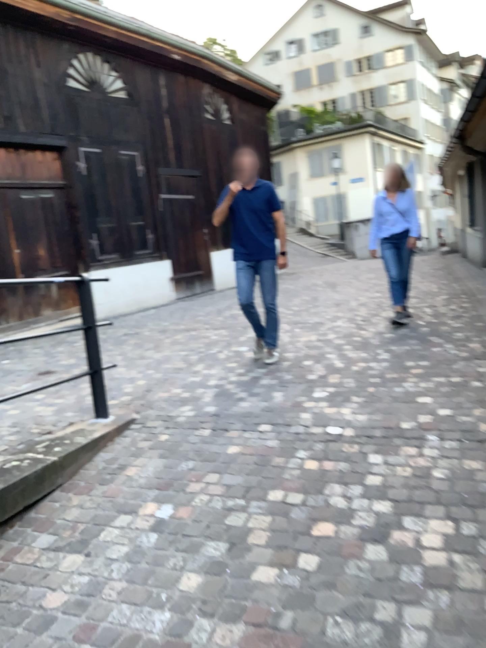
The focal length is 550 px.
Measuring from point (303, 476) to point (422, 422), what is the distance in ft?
2.80

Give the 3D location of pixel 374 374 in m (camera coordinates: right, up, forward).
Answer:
(1.01, -0.44, 4.14)

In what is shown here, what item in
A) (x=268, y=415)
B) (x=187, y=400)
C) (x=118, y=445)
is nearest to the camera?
(x=118, y=445)

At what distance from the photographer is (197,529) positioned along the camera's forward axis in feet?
7.79

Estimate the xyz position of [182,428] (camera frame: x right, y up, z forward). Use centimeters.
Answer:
(-38, -71, 349)

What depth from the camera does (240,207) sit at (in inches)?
183

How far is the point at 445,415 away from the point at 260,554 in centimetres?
157

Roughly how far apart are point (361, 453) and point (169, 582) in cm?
124

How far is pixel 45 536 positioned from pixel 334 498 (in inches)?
52.1

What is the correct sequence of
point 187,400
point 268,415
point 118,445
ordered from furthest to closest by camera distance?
1. point 187,400
2. point 268,415
3. point 118,445

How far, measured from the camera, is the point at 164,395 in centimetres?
415

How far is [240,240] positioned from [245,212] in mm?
241

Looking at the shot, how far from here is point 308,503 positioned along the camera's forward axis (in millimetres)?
2465

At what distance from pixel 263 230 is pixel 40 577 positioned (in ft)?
10.4

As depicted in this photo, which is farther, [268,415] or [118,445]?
[268,415]

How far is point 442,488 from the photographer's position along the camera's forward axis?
2426mm

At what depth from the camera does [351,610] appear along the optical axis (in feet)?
5.88

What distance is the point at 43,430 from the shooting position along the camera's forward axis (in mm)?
3570

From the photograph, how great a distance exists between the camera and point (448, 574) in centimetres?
191

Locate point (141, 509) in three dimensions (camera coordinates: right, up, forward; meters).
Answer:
(-0.48, -0.92, 2.61)

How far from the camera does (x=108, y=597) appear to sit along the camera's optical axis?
2.01 meters

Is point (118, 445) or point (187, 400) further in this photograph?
point (187, 400)
